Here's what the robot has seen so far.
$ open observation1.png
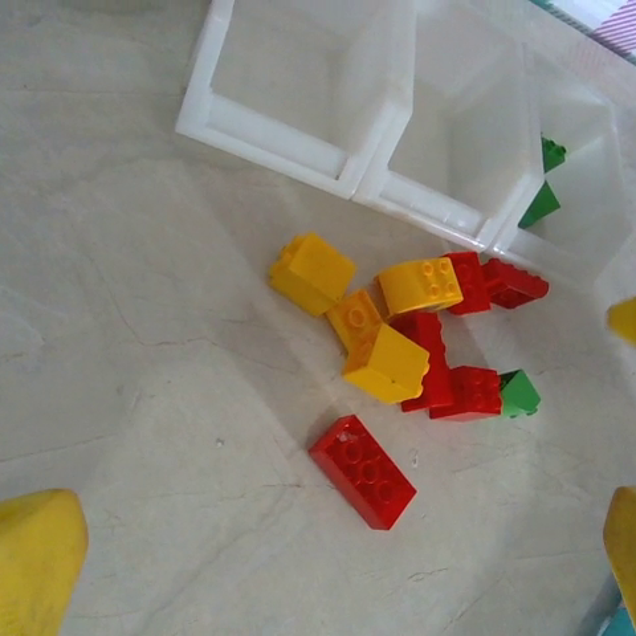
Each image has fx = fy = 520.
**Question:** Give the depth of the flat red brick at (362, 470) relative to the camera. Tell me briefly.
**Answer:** Roughly 30.7 centimetres.

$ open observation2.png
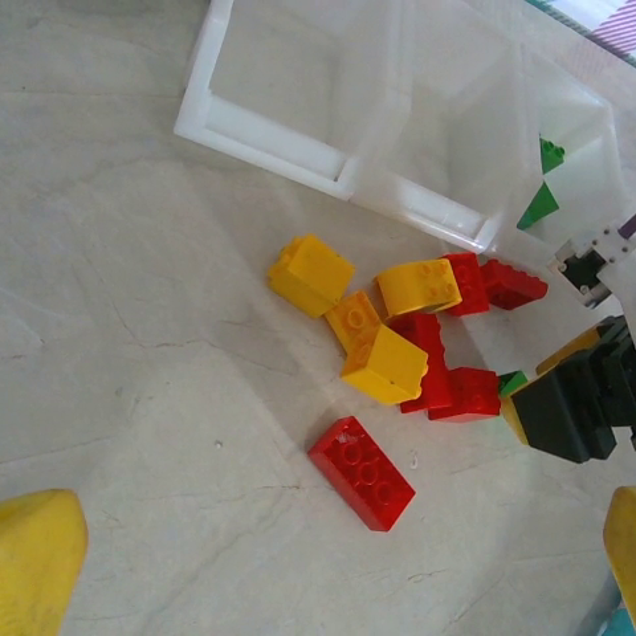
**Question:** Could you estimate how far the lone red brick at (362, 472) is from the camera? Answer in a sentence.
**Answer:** Its depth is about 31.0 centimetres.

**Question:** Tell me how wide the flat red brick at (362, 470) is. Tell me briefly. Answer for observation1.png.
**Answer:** Looks like 3.6 centimetres.

